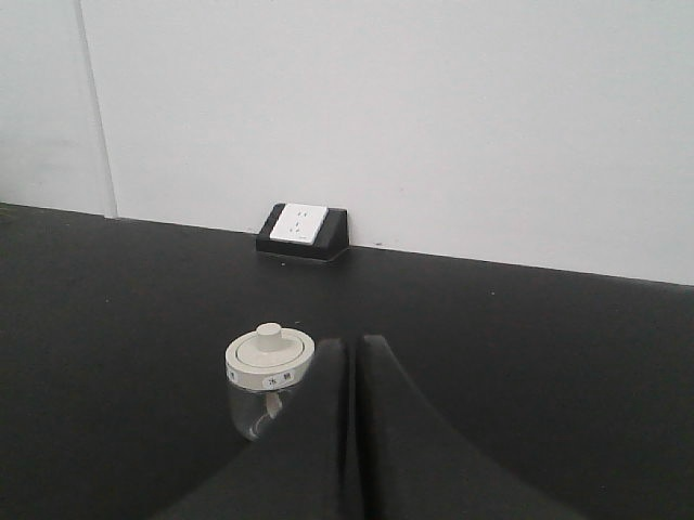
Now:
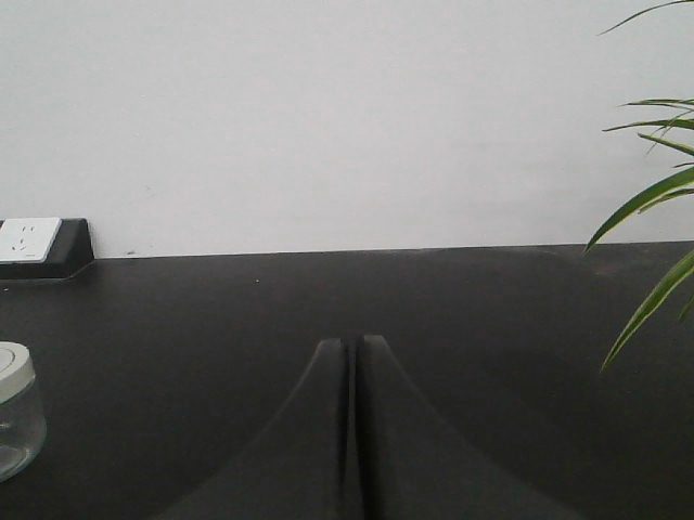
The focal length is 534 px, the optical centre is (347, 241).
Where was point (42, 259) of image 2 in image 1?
[311, 242]
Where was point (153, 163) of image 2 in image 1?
[409, 166]
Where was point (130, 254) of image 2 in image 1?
[378, 244]
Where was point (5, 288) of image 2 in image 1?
[282, 263]
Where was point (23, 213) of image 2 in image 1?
[299, 200]
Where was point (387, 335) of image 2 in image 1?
[634, 383]
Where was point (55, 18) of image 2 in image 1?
[345, 34]
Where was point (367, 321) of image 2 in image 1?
[611, 362]
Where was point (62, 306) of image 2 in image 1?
[324, 287]
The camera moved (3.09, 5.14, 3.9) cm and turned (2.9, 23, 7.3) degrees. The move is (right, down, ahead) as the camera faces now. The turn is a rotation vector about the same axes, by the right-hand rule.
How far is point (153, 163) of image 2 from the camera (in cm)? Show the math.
Same point in image 1: (409, 166)
Lens distortion: small
Corrected for the turn = (409, 166) rotated by (-2.9, -23, -7.3) degrees = (182, 198)
Shift in y = 198 - 163 = 35 px
Pixels from centre = 198 - 241 = -43 px
Depth = (focal length * move down - pixels from centre * move ahead) / shift = (534 * 5.14 - (-43) * 3.9) / 35 = (2744.76 - (-167.7)) / 35 = 2912.46 / 35 = 83.2 cm
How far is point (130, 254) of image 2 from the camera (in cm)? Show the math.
Same point in image 1: (378, 244)
Lens distortion: small
Corrected for the turn = (378, 244) rotated by (-2.9, -23, -7.3) degrees = (158, 283)
Shift in y = 283 - 254 = 29 px
Pixels from centre = 283 - 241 = 42 px
Depth = (focal length * move down - pixels from centre * move ahead) / shift = (534 * 5.14 - 42 * 3.9) / 29 = (2744.76 - 163.8) / 29 = 2580.96 / 29 = 89.0 cm
